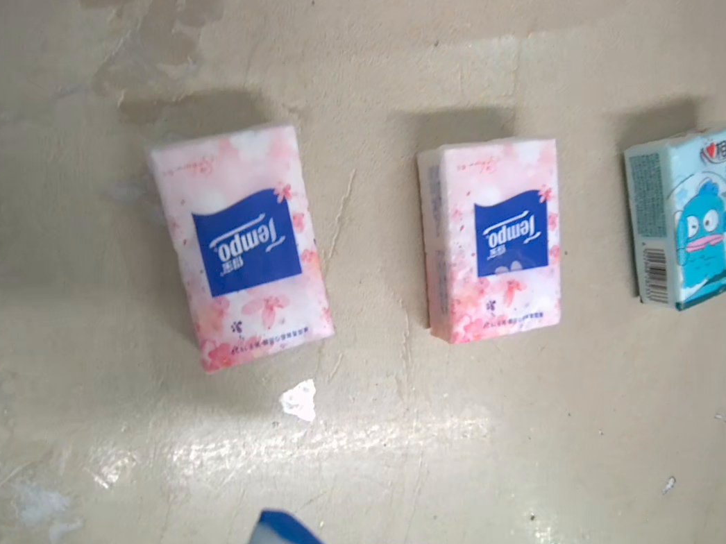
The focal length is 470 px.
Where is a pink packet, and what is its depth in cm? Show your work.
Position in the image: (232, 178)
Edge pixels: (179, 261), (312, 226)
Apparent size = √((312 - 179)² + (261 - 226)²) = 138 px
Real size ≈ 4.6 cm
Depth = focal length × real size / apparent size = 470 × 4.6 / 138 = 15.7 cm
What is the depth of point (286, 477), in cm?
20.7
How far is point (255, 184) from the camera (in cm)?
15.6
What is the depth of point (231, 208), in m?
0.155
